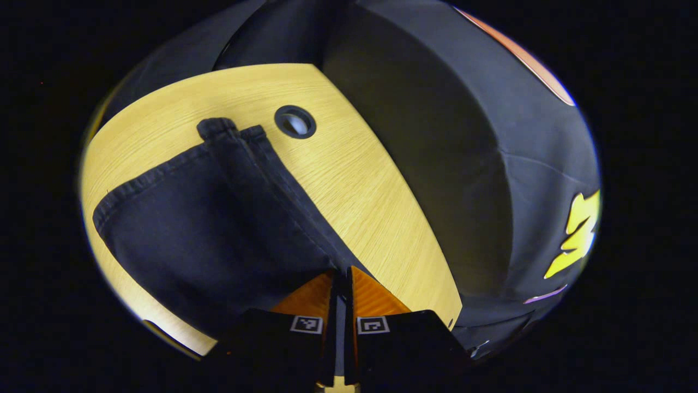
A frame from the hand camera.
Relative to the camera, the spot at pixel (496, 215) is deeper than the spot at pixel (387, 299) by 0.12 meters.
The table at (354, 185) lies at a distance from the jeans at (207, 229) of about 0.17 meters.
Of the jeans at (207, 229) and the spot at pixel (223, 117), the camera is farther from the spot at pixel (223, 117).
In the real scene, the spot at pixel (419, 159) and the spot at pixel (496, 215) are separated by 0.17 meters, point to point.
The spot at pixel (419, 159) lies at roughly 0.24 meters from the camera.
